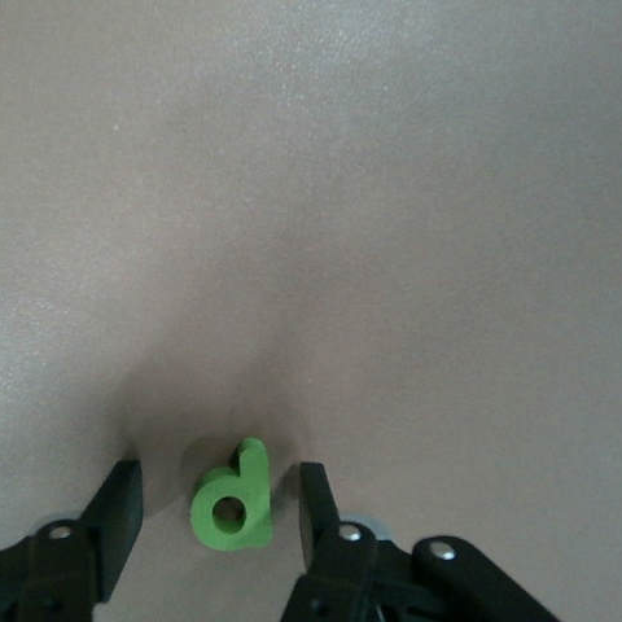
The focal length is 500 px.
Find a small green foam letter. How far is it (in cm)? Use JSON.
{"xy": [230, 504], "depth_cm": 15.7}
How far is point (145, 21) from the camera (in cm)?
13.9
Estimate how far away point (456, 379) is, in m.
0.158
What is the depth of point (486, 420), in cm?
16.0
